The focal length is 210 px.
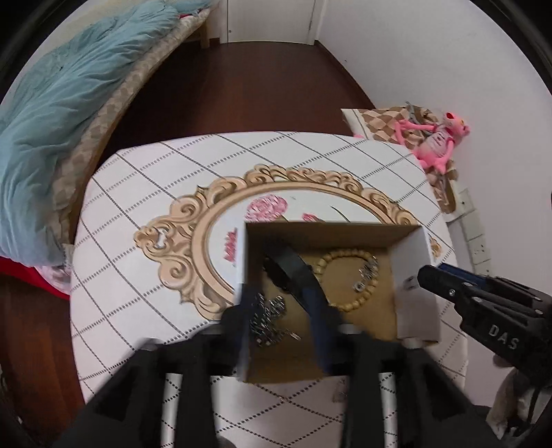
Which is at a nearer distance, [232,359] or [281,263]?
[232,359]

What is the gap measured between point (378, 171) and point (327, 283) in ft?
0.63

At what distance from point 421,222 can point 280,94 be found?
1132 millimetres

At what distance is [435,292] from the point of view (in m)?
0.13

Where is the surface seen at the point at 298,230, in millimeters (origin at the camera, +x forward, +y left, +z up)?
(177, -18, 3)

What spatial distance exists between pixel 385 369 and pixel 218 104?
1235mm

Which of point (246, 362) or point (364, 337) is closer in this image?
point (364, 337)

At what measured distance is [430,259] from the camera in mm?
164

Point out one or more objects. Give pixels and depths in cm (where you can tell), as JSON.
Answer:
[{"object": "tangled silver chain", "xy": [267, 319]}, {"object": "patterned tablecloth", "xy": [138, 262], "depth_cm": 20.6}, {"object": "dark band", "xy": [288, 272]}, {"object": "box", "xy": [412, 283], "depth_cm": 18.7}]

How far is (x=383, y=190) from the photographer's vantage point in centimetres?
27.6

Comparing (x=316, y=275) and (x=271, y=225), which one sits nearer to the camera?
(x=271, y=225)

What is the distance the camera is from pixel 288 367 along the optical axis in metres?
0.15

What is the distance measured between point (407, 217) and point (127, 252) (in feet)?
1.23

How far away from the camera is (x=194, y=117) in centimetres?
91.1

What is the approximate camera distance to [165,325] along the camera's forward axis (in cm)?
18.5

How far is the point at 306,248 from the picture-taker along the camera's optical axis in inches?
8.54

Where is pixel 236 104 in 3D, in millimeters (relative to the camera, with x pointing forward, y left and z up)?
(974, 217, 701)

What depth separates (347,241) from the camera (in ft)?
0.68
